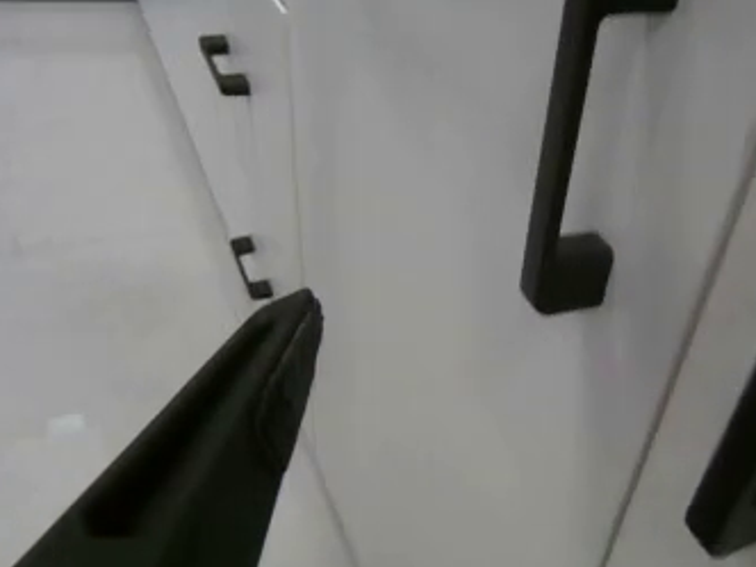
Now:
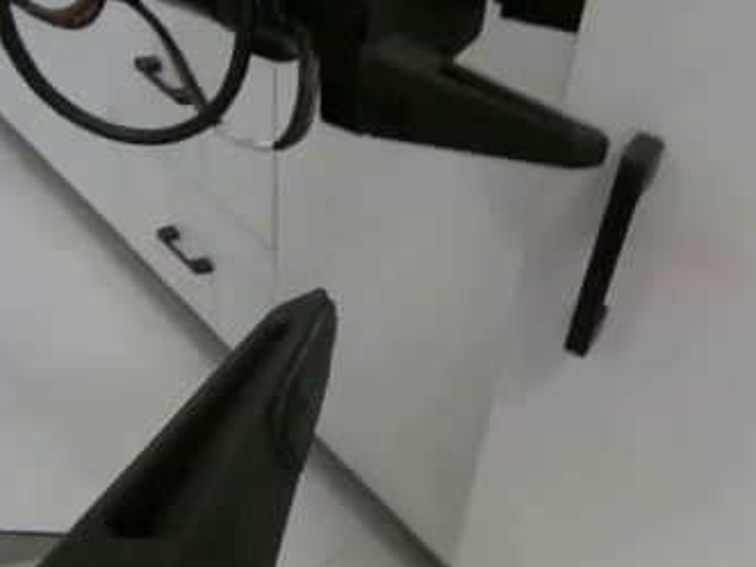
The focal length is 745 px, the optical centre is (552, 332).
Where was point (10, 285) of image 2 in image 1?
[122, 270]
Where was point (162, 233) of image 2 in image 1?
[236, 244]
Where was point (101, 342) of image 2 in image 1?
[180, 348]
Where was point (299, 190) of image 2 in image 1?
[309, 221]
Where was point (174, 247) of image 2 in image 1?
[241, 262]
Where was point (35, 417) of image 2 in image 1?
[81, 425]
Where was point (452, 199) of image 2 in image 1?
[414, 286]
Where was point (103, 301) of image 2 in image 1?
[201, 301]
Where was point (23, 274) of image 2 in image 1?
[139, 259]
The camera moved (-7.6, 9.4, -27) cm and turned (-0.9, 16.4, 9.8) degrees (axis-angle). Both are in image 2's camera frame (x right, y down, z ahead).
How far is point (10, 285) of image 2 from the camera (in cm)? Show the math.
In image 1: (122, 270)
Lens distortion: small
Without the rotation = (122, 270) rotated by (0.9, -16.4, -9.8) degrees = (-237, 355)
Disparity in x = -237 − 10 = -247 px
Pixels from centre = -237 − 552 = -789 px
Depth = (focal length × move right − pixels from centre × move ahead) / disparity = (745 × (-7.6) − (-789) × (-27)) / (-247) = (-5662 − 21303) / (-247) = -26965 / (-247) = 109.2 cm
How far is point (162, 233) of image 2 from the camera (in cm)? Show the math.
In image 1: (236, 244)
Lens distortion: small
Without the rotation = (236, 244) rotated by (0.9, -16.4, -9.8) degrees = (-74, 300)
Disparity in x = -74 − 162 = -236 px
Pixels from centre = -74 − 552 = -626 px
Depth = (focal length × move right − pixels from centre × move ahead) / disparity = (745 × (-7.6) − (-626) × (-27)) / (-236) = (-5662 − 16902) / (-236) = -22564 / (-236) = 95.6 cm
